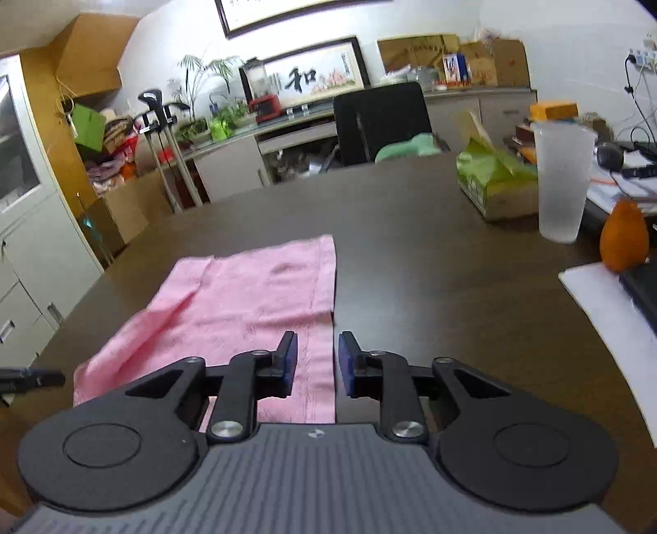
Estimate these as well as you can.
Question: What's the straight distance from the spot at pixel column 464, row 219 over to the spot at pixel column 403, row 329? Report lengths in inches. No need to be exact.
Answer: They're about 7 in apart.

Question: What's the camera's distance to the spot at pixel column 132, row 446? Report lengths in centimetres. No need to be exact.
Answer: 4 cm.

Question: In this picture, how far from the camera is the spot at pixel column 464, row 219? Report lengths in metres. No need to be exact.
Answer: It's roughly 0.35 m from the lens.

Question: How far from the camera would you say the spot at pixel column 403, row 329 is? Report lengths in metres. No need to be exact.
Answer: The depth is 0.25 m.

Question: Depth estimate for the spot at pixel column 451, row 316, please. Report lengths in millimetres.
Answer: About 244 mm.

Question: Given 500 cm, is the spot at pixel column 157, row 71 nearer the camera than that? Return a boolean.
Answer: true

